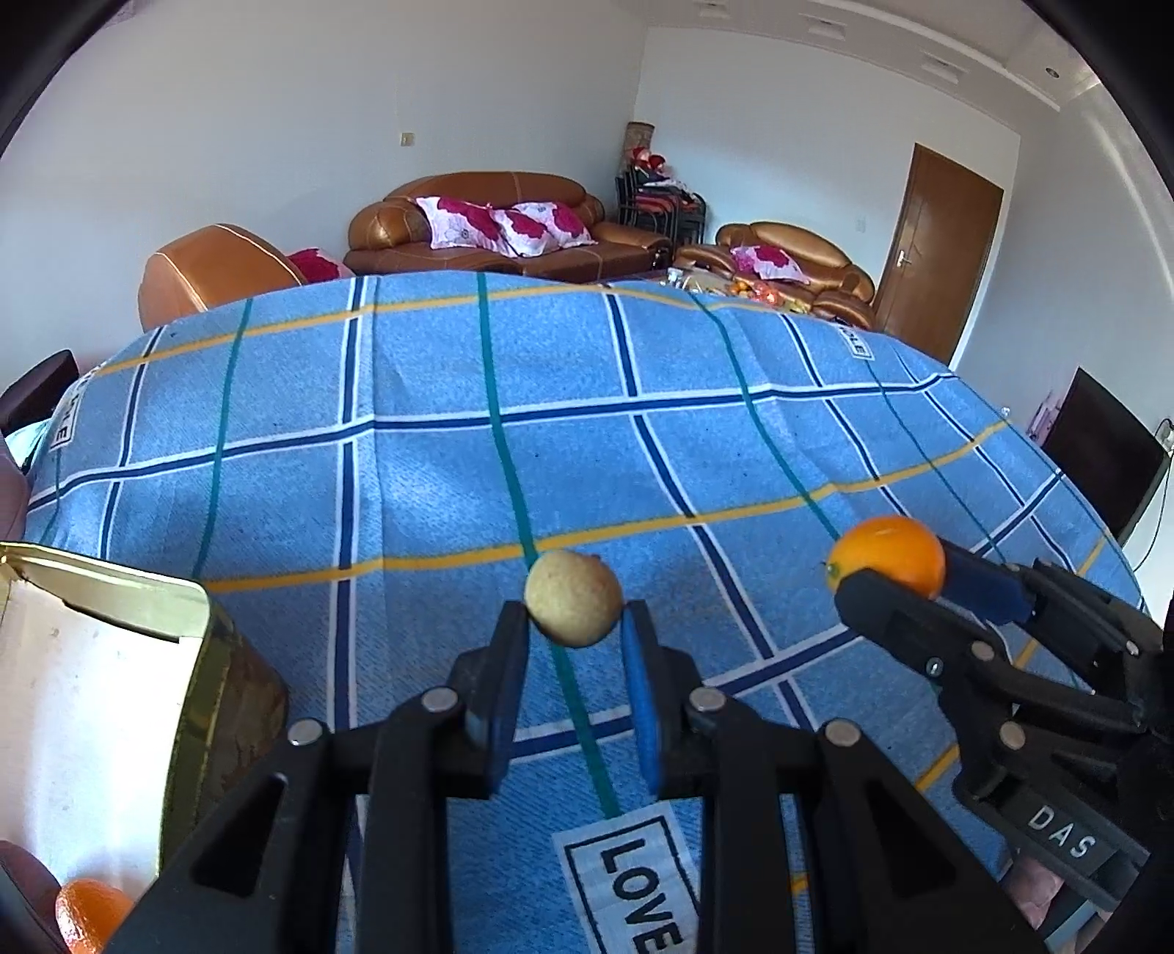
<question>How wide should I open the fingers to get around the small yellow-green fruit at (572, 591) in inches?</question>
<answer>about 1 inch</answer>
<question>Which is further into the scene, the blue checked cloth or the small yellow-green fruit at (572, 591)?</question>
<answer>the blue checked cloth</answer>
